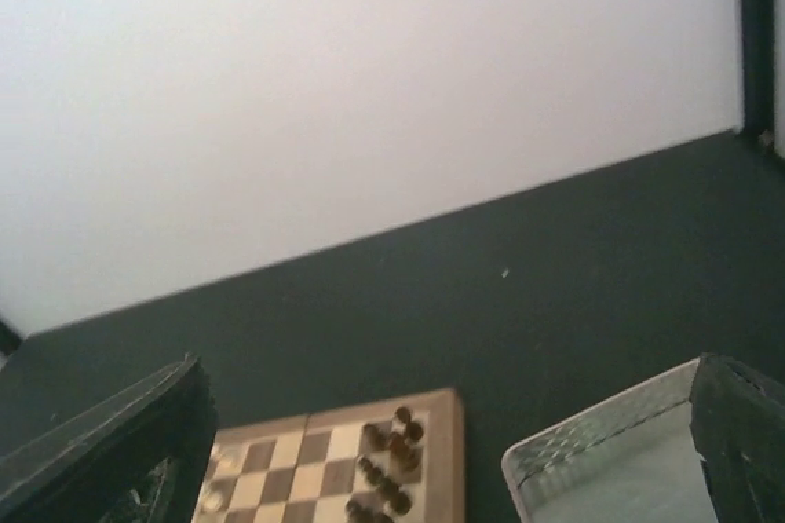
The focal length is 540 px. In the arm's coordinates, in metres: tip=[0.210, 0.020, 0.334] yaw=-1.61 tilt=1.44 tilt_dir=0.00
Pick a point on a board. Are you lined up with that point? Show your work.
Board: at (283, 475)
Where the gripper would land if it went straight down: below the image
Gap right in the image ≈ -0.253 m
Gap up in the image ≈ 0.188 m
Image right, in the arm's axes = (cos(yaw), sin(yaw)) = (cos(-1.61), sin(-1.61)) = (-0.039, -0.999)
Image up, in the arm's axes = (-sin(yaw), cos(yaw)) = (0.999, -0.039)
Move = gap right × image right + gap up × image up = -0.253 × (-0.039, -0.999) + 0.188 × (0.999, -0.039) = (0.198, 0.245) m
New position = tip + move = (0.210, 0.020) + (0.198, 0.245) = (0.408, 0.265) m
Distance to move = √(0.198² + 0.245²) = 0.315 m
Lined up (within 0.02 m)? 0.315 ≥ 0.02, so no
